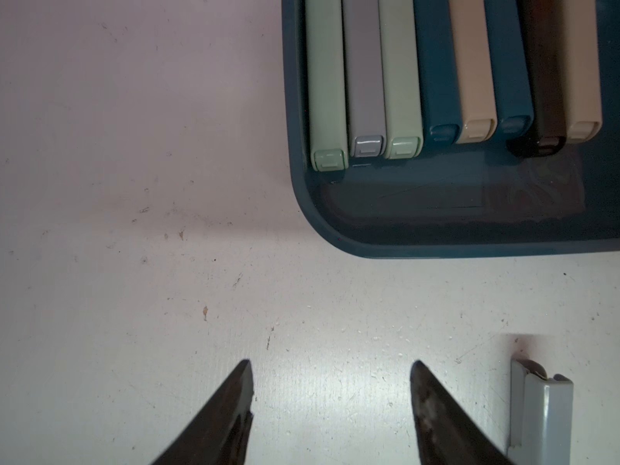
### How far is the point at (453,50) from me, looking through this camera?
194mm

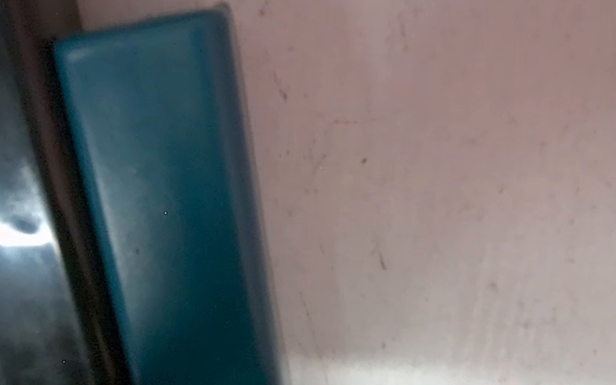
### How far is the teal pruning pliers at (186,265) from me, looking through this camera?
86mm

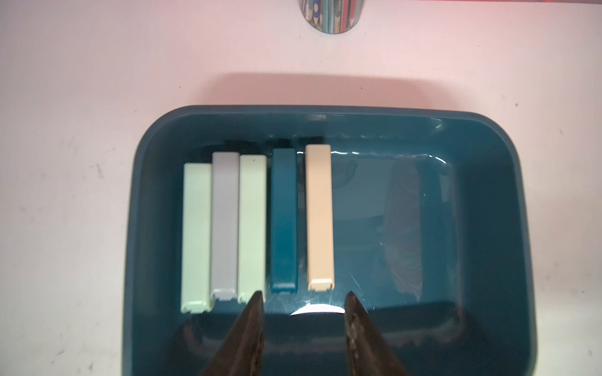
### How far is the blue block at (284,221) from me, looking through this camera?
221mm

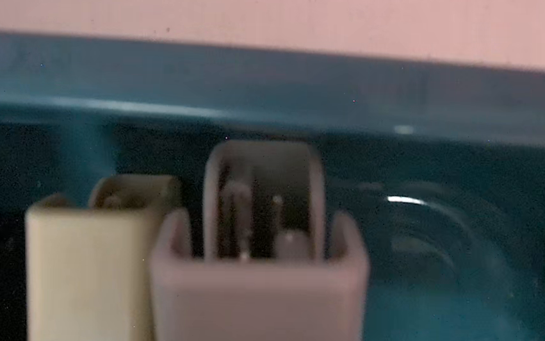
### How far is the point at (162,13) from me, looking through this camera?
116mm

